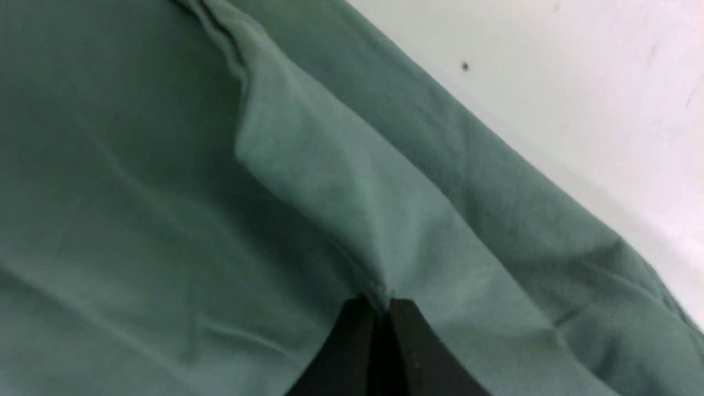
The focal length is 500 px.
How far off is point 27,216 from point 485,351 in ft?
0.602

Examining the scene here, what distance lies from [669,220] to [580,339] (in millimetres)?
55

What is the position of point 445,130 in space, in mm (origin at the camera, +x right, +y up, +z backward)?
(35, 28, -191)

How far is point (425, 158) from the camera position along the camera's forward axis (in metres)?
0.191

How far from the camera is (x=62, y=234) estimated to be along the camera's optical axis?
0.640 feet

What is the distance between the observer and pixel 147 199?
0.195 metres

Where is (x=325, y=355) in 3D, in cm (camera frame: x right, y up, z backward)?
(-0.5, -2.8, -9.0)

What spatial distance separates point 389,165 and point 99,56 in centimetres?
11.7

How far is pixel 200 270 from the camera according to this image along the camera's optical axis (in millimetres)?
195

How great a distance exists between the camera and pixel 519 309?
7.62 inches

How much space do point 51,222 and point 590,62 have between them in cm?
21.0

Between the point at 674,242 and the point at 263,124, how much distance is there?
156 mm

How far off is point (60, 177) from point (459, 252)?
15.6 cm

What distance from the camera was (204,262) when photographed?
0.195 meters

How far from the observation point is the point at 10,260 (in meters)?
0.193

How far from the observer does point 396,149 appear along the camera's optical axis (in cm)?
19.0

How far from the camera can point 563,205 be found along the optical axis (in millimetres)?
192

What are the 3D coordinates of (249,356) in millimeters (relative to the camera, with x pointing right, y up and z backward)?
(-40, -60, -194)
